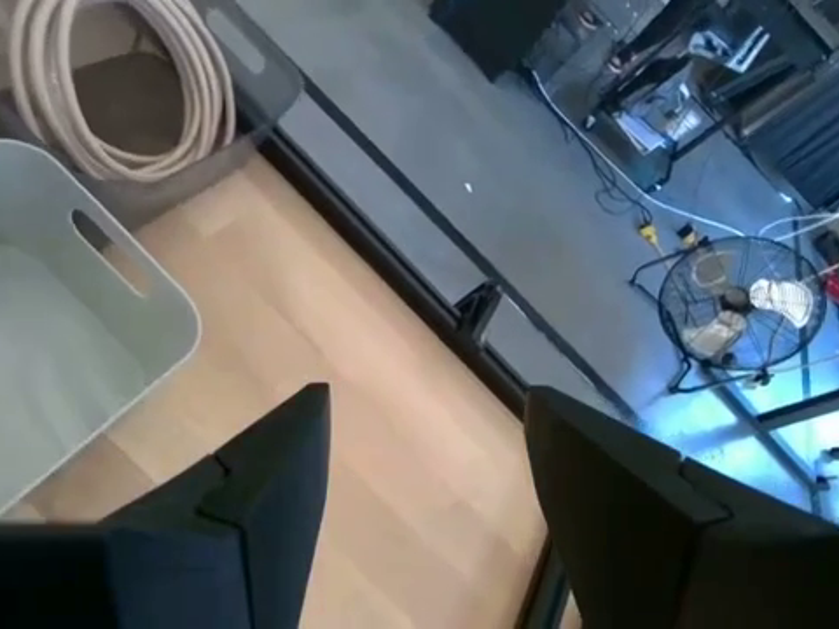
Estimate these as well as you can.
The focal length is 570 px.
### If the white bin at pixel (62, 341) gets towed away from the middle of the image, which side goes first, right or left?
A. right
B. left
B. left

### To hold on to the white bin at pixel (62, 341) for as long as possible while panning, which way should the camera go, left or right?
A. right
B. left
B. left

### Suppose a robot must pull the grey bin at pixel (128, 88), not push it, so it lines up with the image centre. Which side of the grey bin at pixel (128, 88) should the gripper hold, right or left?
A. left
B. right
B. right

